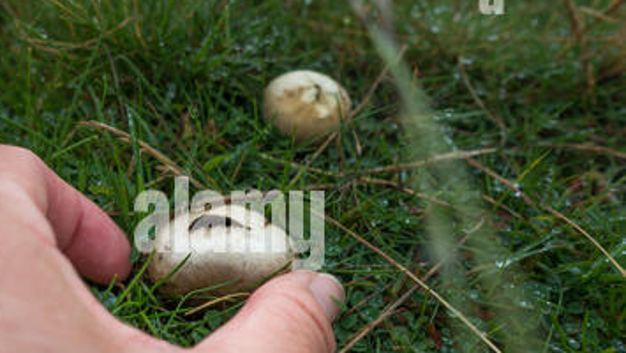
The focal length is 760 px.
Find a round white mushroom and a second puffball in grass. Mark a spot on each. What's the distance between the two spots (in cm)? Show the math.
Round white mushroom: pixel (219, 251), depth ≈ 28.4 cm
Second puffball in grass: pixel (305, 105), depth ≈ 35.0 cm
Difference across the image ≈ 7.7 cm
Depth difference = 35.0 - 28.4 = 6.6 cm
Total distance = √(difference across the image² + depth difference²) = √(7.7² + 6.6²) = 10.1 cm
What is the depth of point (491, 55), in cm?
41.4
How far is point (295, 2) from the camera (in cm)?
43.3
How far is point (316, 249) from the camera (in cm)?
31.3
